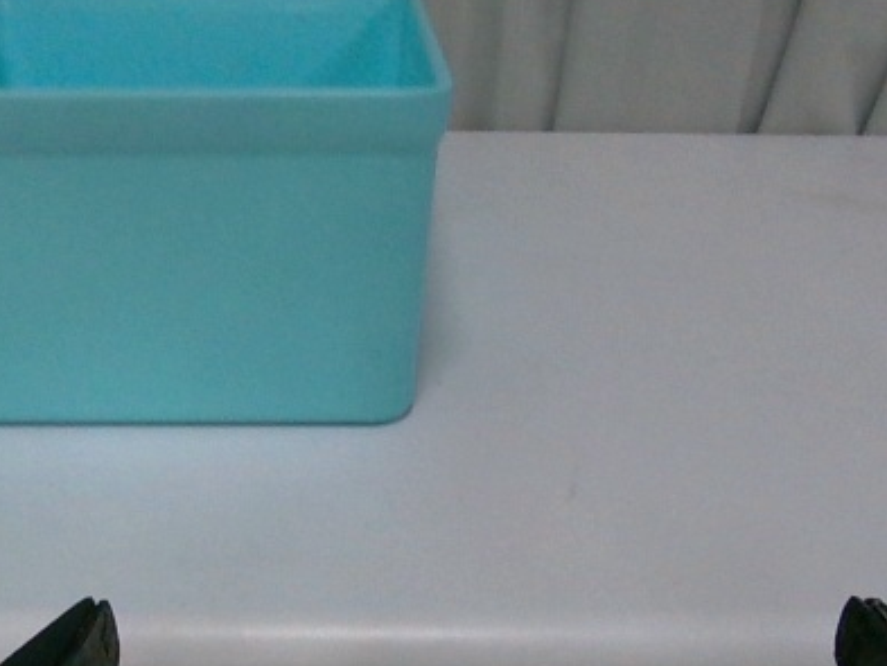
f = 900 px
left shift needed to align gripper with the turquoise box @ column 59, row 204? Answer yes or no.
=> yes
What is the depth gap between the gripper fingertips and the turquoise box @ column 59, row 204, along the approach direction only? (Unit: centimeters)
=> 18.5
